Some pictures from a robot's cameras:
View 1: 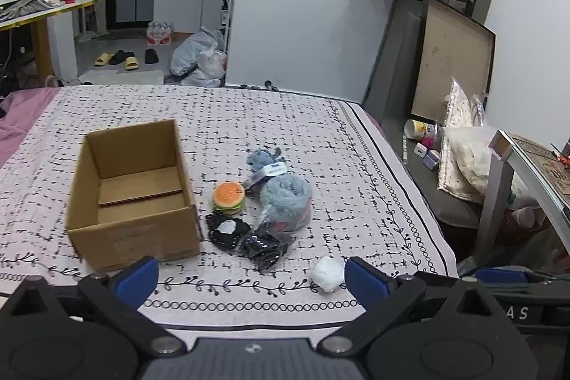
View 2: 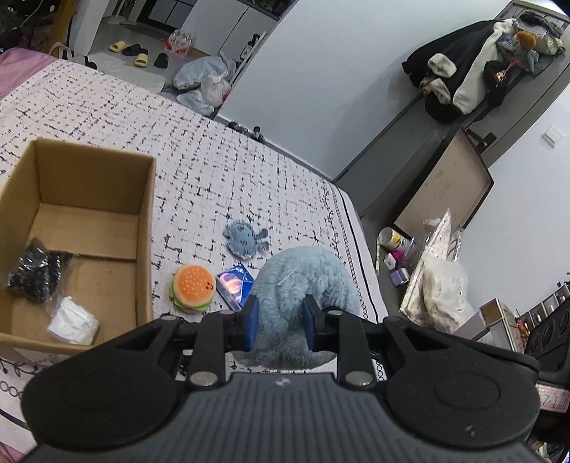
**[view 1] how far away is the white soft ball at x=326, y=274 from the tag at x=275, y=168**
Around 182 millimetres.

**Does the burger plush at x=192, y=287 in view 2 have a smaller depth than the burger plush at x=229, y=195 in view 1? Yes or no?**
Yes.

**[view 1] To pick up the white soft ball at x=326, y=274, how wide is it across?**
Around 45 millimetres.

